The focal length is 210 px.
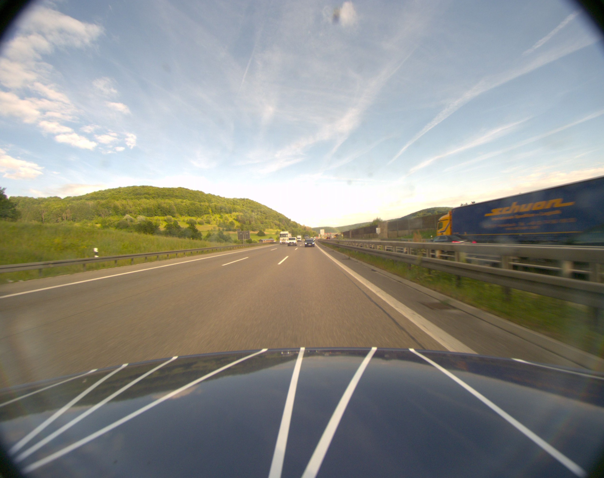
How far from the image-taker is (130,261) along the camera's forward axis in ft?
57.7

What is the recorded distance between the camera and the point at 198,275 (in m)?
10.3

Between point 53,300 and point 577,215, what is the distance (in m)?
23.0

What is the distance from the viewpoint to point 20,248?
1344 centimetres

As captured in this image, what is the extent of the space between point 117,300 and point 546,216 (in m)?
21.5

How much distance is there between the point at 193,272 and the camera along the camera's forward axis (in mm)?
11542

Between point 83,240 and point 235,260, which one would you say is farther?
point 83,240

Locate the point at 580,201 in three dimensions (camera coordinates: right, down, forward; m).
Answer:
(14.66, -2.12, 11.22)

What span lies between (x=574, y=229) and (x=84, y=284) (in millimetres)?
23969

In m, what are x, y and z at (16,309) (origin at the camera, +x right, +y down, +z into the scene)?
(-7.53, 1.79, 5.57)

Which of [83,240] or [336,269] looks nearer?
[336,269]

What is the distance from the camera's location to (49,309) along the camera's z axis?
18.0 ft

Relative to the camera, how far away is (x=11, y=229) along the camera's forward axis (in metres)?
15.2

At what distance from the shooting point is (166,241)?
2631 cm

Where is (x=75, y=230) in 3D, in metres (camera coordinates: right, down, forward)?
(-20.64, -0.98, 19.25)

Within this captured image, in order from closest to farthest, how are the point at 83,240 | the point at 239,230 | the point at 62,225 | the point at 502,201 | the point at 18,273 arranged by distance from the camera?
the point at 18,273 → the point at 502,201 → the point at 83,240 → the point at 62,225 → the point at 239,230

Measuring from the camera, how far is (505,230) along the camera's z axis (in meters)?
15.5

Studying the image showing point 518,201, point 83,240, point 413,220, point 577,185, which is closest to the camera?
point 577,185

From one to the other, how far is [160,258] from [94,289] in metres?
13.4

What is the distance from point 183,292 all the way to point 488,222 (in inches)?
844

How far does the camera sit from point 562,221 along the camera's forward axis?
12.0 m

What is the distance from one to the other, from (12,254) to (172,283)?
40.6ft
